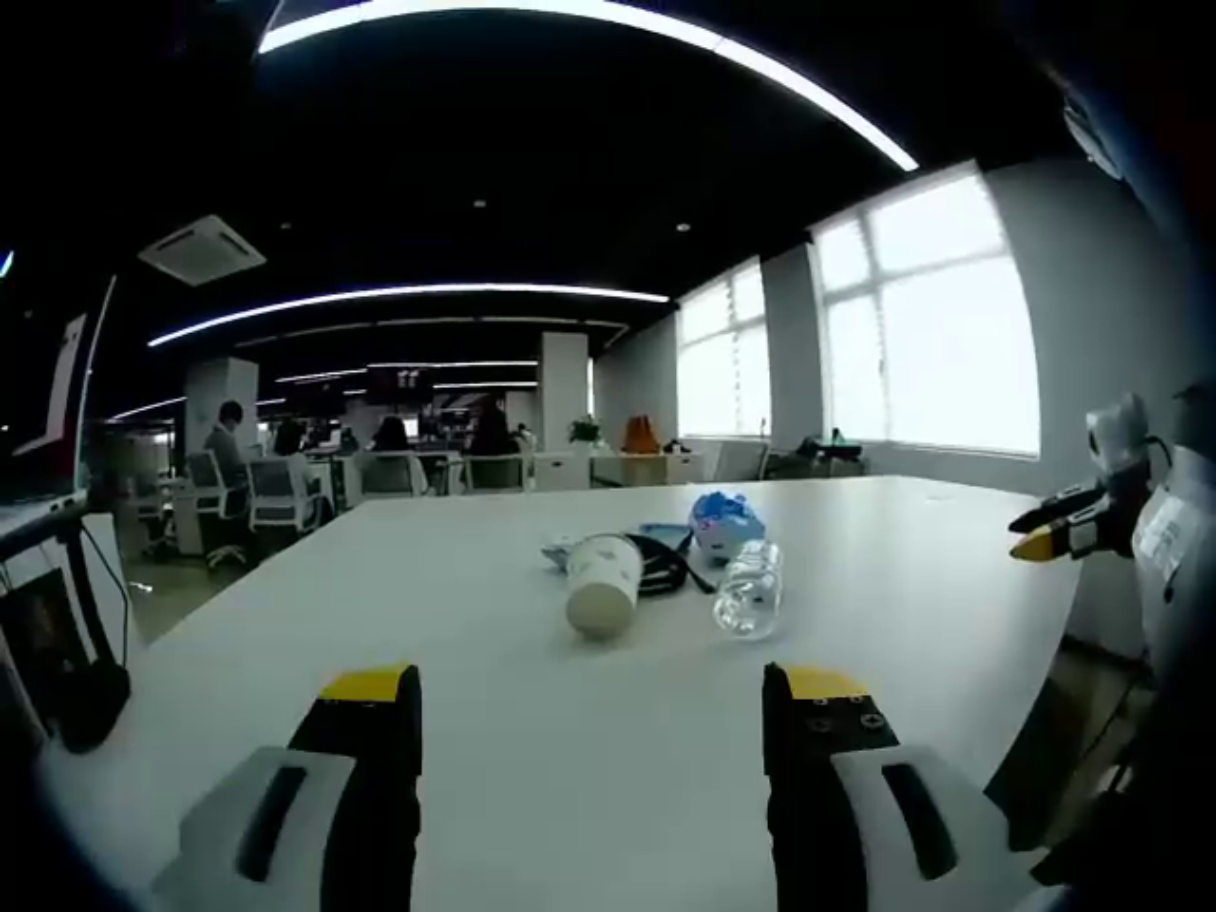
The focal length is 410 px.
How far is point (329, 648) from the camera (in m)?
0.263
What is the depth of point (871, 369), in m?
2.281
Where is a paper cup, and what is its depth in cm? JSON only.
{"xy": [605, 561], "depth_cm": 33.9}
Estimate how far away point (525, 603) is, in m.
0.392
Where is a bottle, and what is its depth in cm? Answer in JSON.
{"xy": [749, 589], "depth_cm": 29.7}
